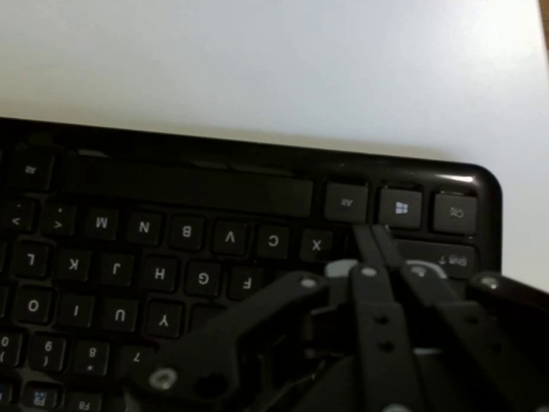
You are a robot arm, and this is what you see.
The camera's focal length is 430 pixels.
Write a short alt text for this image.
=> A black robotic gripper reaches over an upside-down black computer keyboard on a pale tabletop.
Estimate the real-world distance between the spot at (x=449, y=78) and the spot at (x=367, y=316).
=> Around 6.0 inches.
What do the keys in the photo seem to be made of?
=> They seem to be made of plastic.
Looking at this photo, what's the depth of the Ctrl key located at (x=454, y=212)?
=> Around 7.3 inches.
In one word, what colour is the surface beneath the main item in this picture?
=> White
